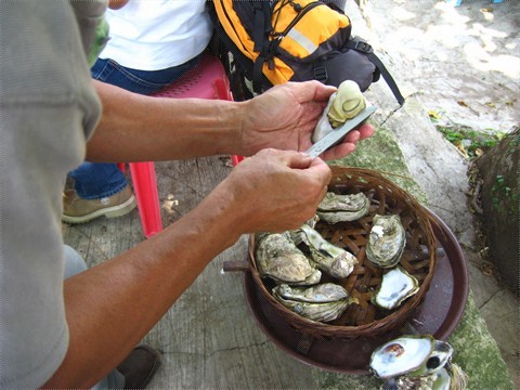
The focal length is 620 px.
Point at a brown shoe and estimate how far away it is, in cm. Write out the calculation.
Position in the image: (96, 206)
Edge pixels: (63, 210), (135, 202)
Span in the image = √((135 - 63)² + (210 - 202)²) = 72 px
Physical span ≈ 22.0 cm
Distance from the camera = focal length · physical span / span in the image = 620 · 22.0 / 72 = 189.4 cm
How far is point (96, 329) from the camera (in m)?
1.016
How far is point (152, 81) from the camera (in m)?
1.760
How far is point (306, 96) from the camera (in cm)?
153.8
